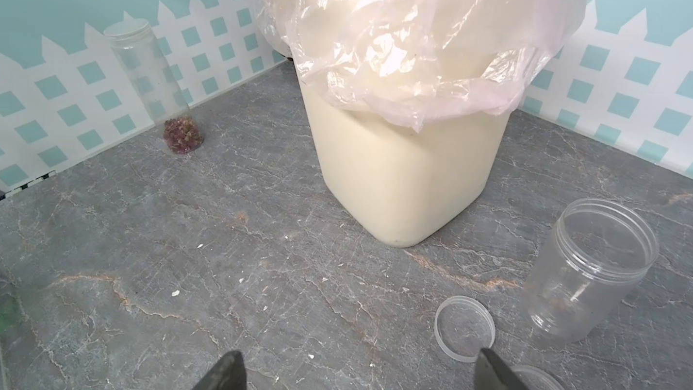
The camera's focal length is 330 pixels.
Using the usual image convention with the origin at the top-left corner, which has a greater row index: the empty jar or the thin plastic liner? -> the empty jar
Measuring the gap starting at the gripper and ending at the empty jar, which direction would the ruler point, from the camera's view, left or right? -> right
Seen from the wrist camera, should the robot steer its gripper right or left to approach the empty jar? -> right
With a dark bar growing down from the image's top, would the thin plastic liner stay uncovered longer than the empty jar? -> no
